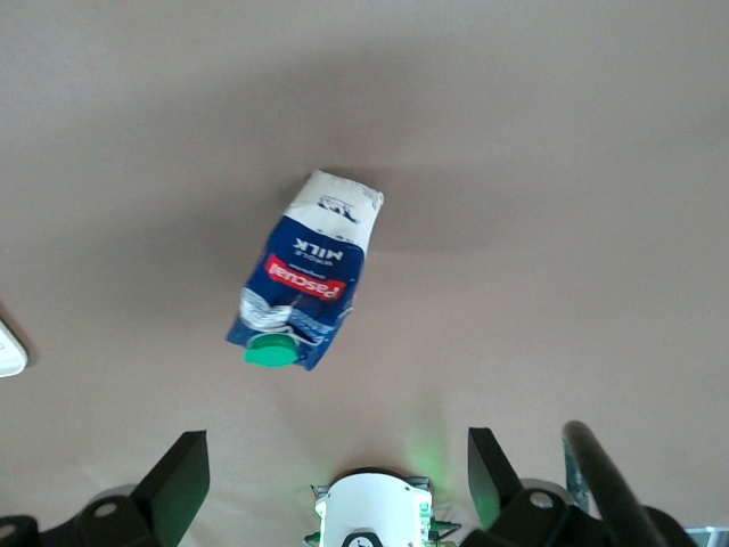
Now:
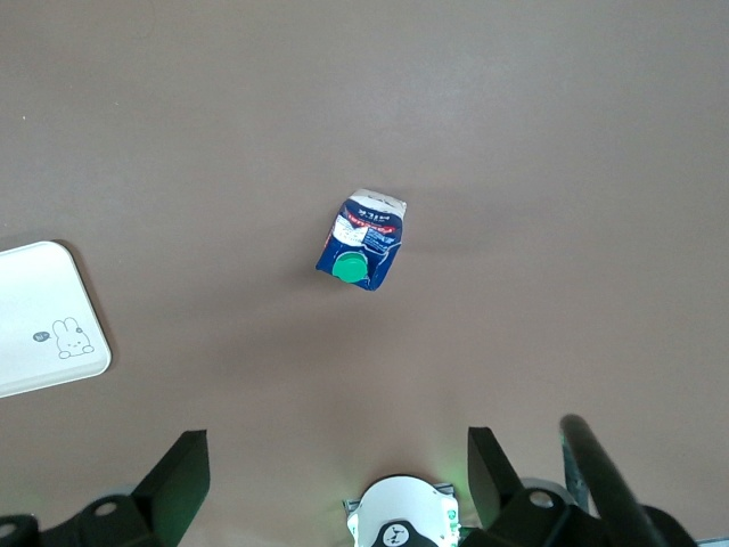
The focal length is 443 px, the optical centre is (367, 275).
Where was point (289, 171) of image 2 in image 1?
[214, 140]
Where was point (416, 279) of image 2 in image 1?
[394, 283]
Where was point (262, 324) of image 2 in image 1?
[203, 325]
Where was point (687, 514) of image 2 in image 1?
[671, 505]
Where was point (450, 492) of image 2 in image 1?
[424, 483]
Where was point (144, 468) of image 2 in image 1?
[96, 452]
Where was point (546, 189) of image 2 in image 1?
[584, 177]
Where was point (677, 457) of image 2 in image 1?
[676, 462]
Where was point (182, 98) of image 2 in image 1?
[29, 19]
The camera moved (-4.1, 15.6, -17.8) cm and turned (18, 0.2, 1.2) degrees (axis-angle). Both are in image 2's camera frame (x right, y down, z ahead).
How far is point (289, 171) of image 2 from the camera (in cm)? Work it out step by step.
Match in image 1: (214, 140)
Lens distortion: small
Corrected for the turn = (214, 140) rotated by (-18, -0.2, -1.2) degrees = (218, 286)
Shift in y = 286 - 171 = 115 px
Pixels from centre = 286 - 275 = 11 px
Depth = (focal length * move down - pixels from centre * move ahead) / shift = (443 * 15.6 - 11 * (-17.8)) / 115 = (6910.8 - (-195.8)) / 115 = 7106.6 / 115 = 61.8 cm
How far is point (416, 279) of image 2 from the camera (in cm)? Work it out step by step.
Match in image 1: (394, 283)
Lens distortion: small
Corrected for the turn = (394, 283) rotated by (-18, -0.2, -1.2) degrees = (396, 427)
Shift in y = 427 - 279 = 148 px
Pixels from centre = 427 - 275 = 152 px
Depth = (focal length * move down - pixels from centre * move ahead) / shift = (443 * 15.6 - 152 * (-17.8)) / 148 = (6910.8 - (-2705.6)) / 148 = 9616.4 / 148 = 65.0 cm
